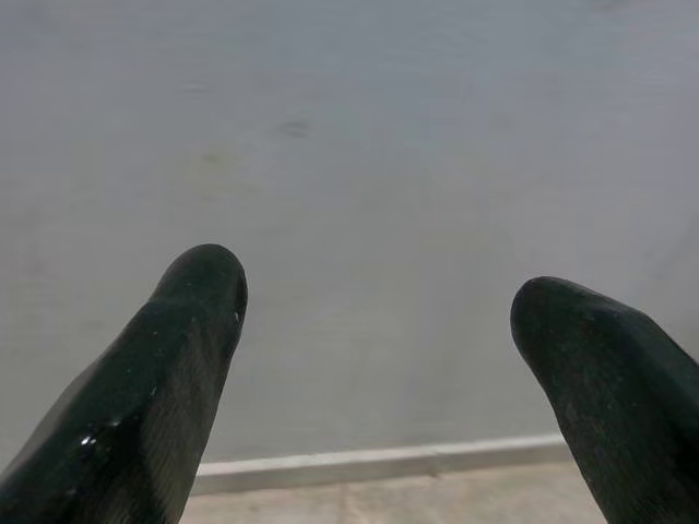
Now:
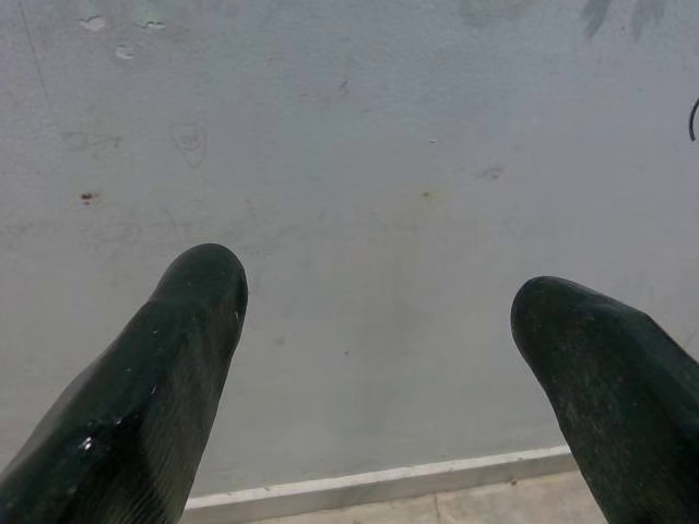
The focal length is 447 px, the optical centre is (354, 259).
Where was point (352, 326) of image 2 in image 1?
hidden
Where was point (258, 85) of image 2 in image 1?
out of view
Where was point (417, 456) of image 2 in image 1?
[316, 446]
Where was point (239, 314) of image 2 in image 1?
on the gripper
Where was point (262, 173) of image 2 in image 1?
out of view
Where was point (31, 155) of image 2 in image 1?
out of view
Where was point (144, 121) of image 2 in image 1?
out of view
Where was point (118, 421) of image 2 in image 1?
on the gripper
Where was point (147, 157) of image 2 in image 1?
out of view
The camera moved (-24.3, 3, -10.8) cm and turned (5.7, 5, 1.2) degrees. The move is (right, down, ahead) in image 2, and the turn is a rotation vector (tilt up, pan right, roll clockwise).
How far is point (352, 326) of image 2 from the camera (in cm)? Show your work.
Same point in image 1: hidden, so can't triangulate
Depth ~ 58.6 cm
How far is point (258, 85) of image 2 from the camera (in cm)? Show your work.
Same point in image 1: out of view, so can't triangulate
Depth ~ 39.6 cm
